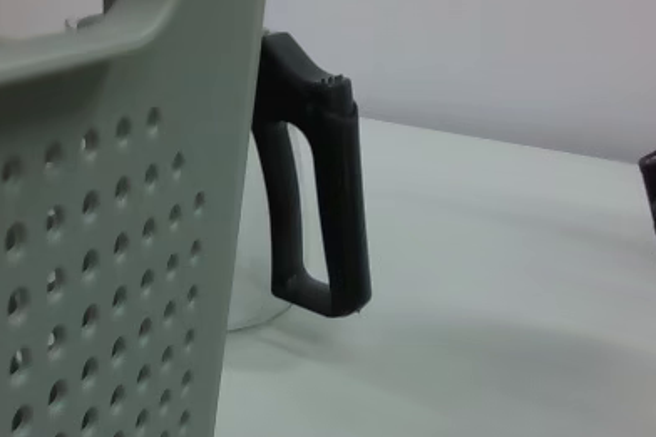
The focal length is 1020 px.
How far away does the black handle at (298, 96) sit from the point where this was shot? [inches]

around 14.7 inches

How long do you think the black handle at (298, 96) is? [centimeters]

around 10.3 centimeters

